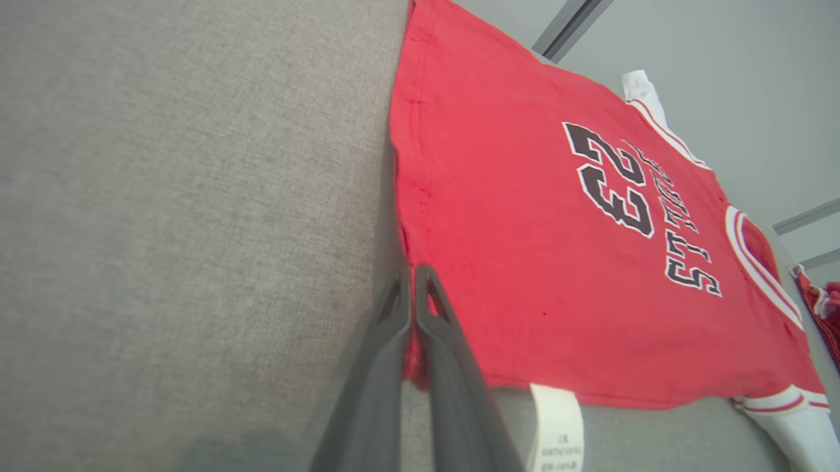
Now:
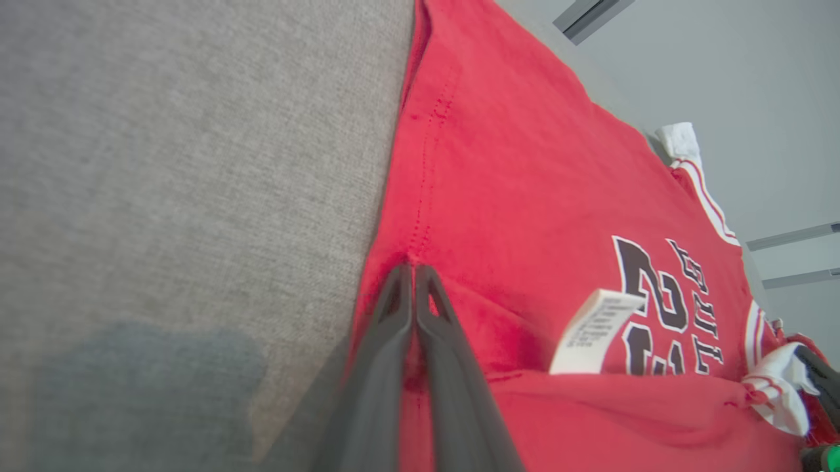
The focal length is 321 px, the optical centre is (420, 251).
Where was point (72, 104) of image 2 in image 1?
[225, 74]
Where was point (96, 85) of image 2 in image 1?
[235, 67]
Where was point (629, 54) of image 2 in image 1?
[605, 63]
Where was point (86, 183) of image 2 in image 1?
[236, 106]
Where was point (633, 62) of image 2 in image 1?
[610, 69]
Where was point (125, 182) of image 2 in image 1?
[253, 107]
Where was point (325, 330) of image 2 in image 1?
[360, 184]
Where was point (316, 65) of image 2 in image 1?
[343, 60]
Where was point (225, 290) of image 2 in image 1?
[305, 158]
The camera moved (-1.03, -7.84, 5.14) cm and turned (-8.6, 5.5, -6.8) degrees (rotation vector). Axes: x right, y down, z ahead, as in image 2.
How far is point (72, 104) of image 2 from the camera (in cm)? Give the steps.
Same point in image 1: (225, 74)
Lens distortion: too large to triangulate
Estimated depth ~ 6.8 cm
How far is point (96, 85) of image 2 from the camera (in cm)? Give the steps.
Same point in image 1: (235, 67)
Lens distortion: too large to triangulate
Estimated depth ~ 7.2 cm
